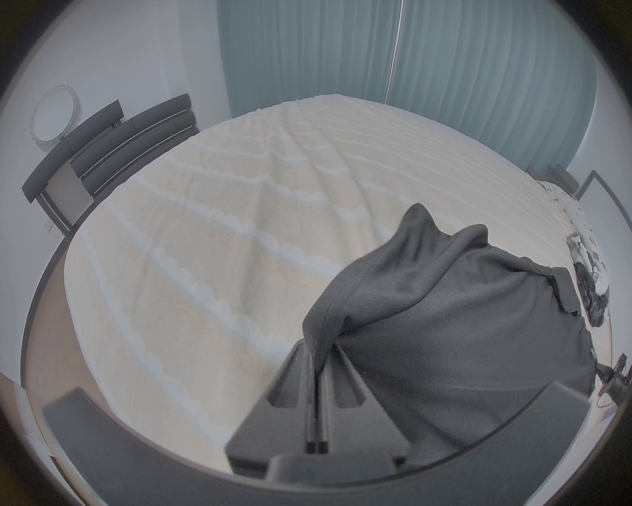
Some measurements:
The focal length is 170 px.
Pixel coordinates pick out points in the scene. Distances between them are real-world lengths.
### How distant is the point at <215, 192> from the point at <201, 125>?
Approx. 199.6 cm.

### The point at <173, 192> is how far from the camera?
Approx. 20.6 cm.

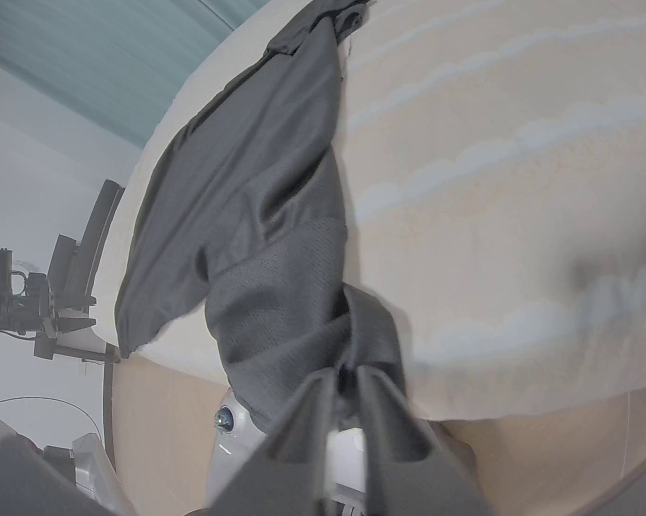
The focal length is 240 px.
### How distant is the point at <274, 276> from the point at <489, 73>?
Approx. 16.6 cm.

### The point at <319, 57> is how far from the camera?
Approx. 19.1 cm.

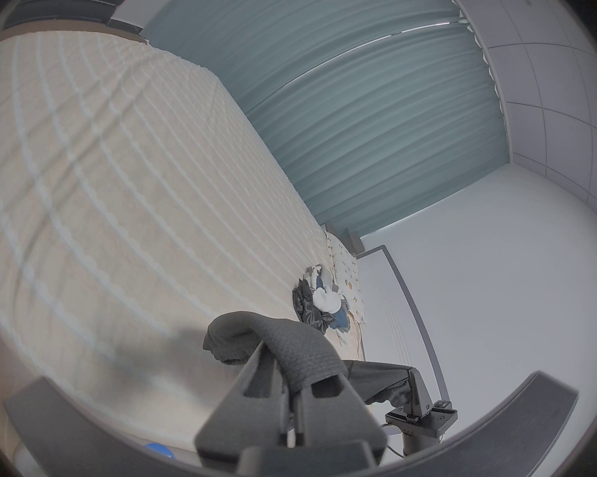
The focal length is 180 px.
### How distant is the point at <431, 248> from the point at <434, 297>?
Approx. 47.8 cm.

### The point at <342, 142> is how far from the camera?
Approx. 144.8 cm.

